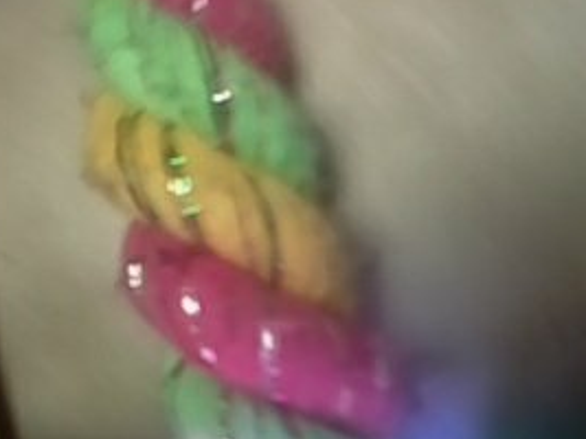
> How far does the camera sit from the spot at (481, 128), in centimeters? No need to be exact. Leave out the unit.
6
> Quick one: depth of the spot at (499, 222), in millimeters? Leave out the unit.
62
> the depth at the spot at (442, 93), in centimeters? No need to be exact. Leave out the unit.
6
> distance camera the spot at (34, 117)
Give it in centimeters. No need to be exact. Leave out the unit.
7
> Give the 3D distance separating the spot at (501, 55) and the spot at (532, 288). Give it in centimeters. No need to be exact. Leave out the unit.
2
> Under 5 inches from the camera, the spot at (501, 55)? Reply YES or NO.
YES
